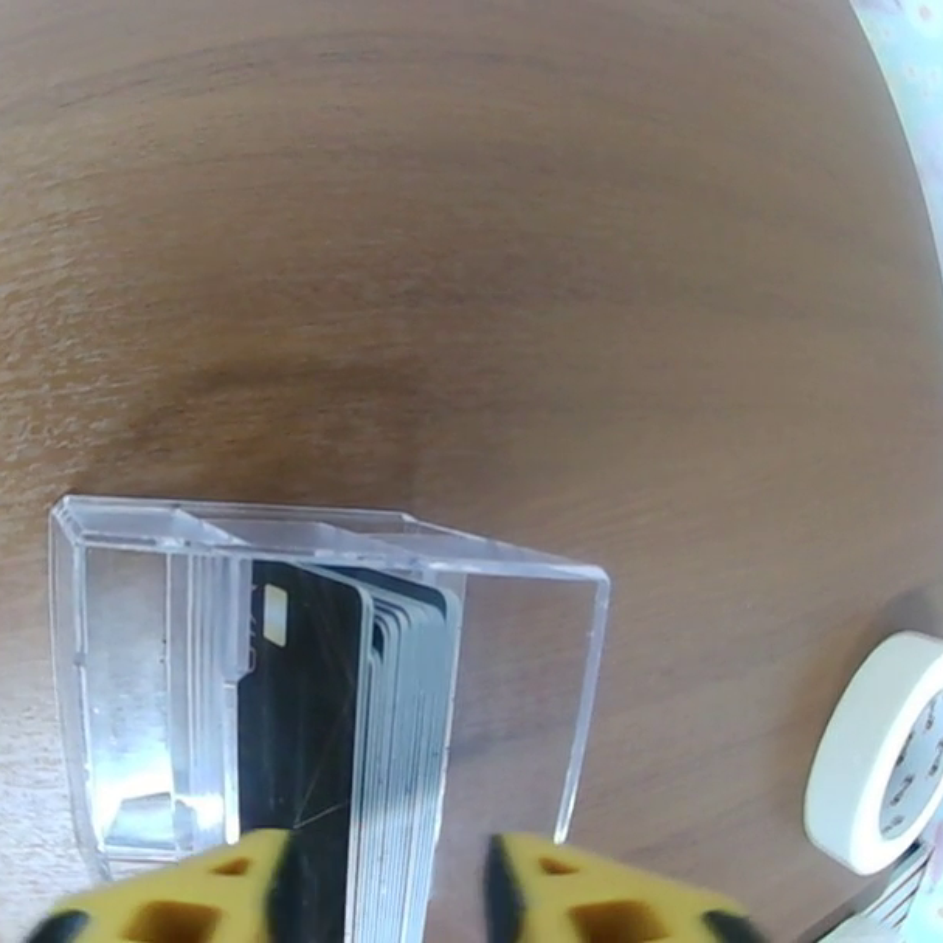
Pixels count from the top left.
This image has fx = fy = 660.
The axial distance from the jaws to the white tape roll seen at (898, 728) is 8.2 cm.
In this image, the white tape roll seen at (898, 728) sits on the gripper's right.
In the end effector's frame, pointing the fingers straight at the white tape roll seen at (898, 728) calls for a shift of 20.4 cm to the right and 8.7 cm down.
